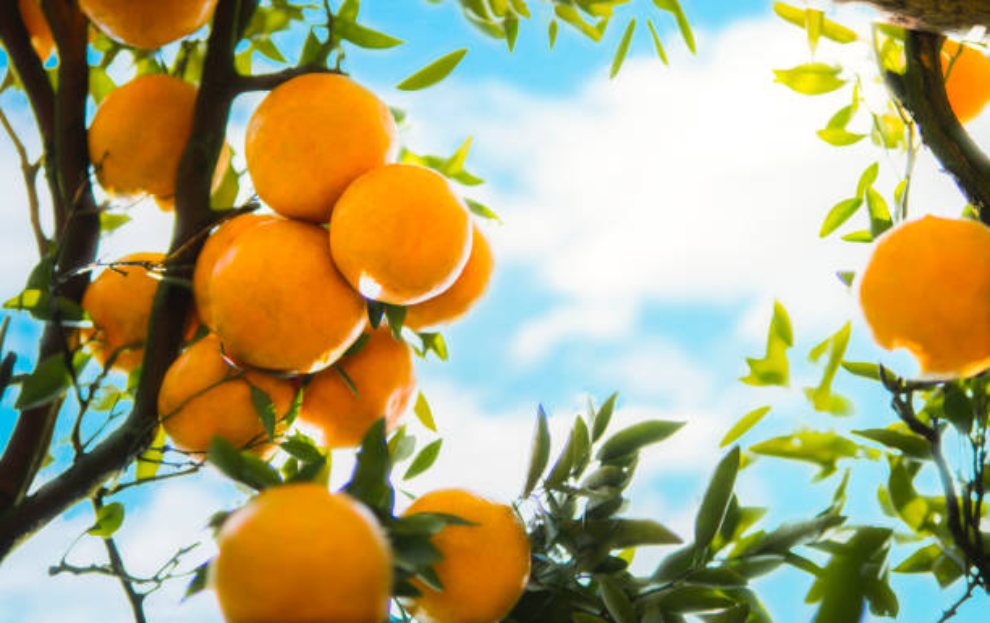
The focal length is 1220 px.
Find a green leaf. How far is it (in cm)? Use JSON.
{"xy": [811, 449], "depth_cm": 66.9}
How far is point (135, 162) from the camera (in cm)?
65.7
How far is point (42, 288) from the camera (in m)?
0.588
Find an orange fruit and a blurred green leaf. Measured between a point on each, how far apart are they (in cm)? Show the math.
Orange fruit: pixel (283, 300), depth ≈ 59.0 cm
Blurred green leaf: pixel (715, 500), depth ≈ 60.5 cm
Gap across the image ≈ 23.3 cm
Depth gap = 60.5 - 59.0 = 1.5 cm
Straight-line distance = sqrt(gap across the image^2 + depth gap^2) = sqrt(23.3^2 + 1.5^2) = 23.3 cm
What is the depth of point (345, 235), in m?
0.588
